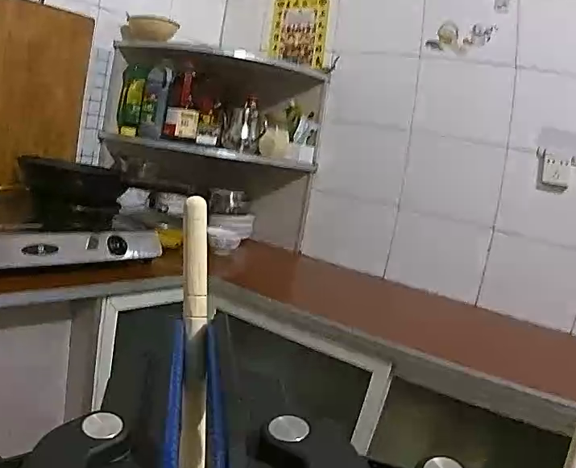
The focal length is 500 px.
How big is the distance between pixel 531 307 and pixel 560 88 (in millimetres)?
659

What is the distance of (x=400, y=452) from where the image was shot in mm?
1055

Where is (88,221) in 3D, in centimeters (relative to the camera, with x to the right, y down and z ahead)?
(-48.9, -3.0, 115.9)

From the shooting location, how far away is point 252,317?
3.982ft

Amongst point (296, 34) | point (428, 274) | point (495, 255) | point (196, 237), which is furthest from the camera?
point (296, 34)

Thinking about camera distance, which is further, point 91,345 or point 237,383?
point 91,345

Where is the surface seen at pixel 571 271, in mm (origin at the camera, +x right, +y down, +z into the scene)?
(865, 118, 1329)

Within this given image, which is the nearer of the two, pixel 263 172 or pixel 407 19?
pixel 407 19

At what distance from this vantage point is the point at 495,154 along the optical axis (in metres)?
1.447

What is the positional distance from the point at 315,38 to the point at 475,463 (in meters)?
1.486

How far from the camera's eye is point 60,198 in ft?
3.726

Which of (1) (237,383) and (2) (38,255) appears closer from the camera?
(1) (237,383)

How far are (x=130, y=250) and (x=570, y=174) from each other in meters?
1.264

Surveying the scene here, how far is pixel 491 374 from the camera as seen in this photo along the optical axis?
924 millimetres

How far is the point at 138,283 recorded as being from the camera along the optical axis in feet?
3.656

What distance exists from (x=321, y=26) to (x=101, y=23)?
0.797 meters

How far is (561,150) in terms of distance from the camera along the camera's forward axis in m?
1.330

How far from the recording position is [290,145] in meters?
1.687

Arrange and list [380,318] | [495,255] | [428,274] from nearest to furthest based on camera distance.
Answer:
[380,318], [495,255], [428,274]

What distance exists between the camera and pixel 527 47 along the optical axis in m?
1.360

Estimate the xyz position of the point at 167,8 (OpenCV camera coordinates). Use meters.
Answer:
(-0.432, -0.852, 1.705)

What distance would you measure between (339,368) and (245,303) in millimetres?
291

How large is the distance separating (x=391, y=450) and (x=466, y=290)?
2.075 feet
